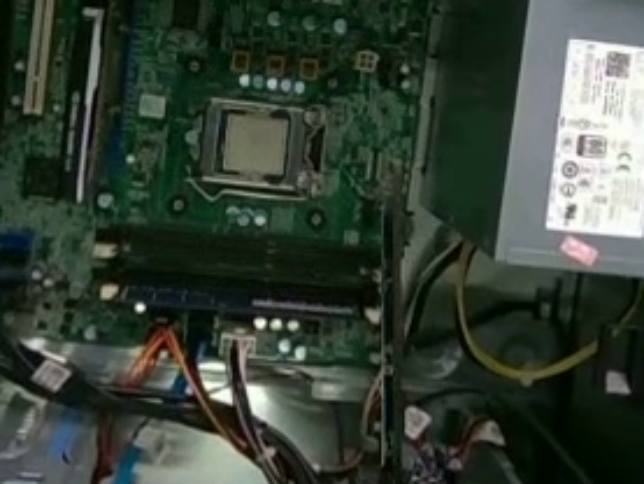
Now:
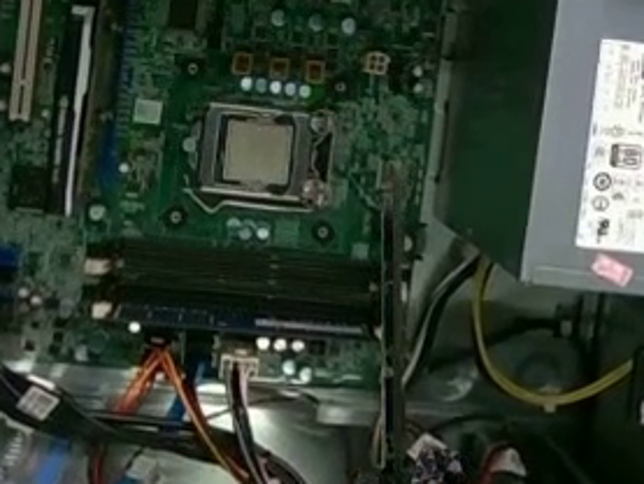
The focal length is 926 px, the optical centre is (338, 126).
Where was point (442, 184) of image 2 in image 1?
[428, 175]
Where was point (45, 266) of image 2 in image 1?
[56, 250]
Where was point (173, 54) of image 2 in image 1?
[176, 53]
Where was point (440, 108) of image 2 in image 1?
[426, 103]
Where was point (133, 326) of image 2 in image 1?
[139, 307]
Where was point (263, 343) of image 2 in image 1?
[261, 322]
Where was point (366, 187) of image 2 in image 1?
[356, 177]
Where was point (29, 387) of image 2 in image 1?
[43, 361]
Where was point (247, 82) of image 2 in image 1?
[245, 79]
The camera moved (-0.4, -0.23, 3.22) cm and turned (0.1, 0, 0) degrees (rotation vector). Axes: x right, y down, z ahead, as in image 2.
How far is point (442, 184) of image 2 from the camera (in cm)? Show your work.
Same point in image 1: (428, 175)
Lens distortion: small
With the camera's turn undone = (428, 175) rotated by (-0.1, 0, 0) degrees = (428, 177)
Disparity in x = 428 − 442 = -14 px
Pixels from centre = 428 − 338 = 90 px
Depth = (focal length × move right − pixels from centre × move ahead) / disparity = (926 × (-0.4) − 90 × 3.22) / (-14) = (-370.4 − 289.8) / (-14) = -660.2 / (-14) = 47.2 cm
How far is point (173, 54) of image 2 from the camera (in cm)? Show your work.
Same point in image 1: (176, 53)
Lens distortion: small
With the camera's turn undone = (176, 53) rotated by (-0.1, 0, 0) degrees = (176, 55)
Disparity in x = 176 − 173 = 3 px, too small to triangulate
Estimated depth ≈ 46.0 cm
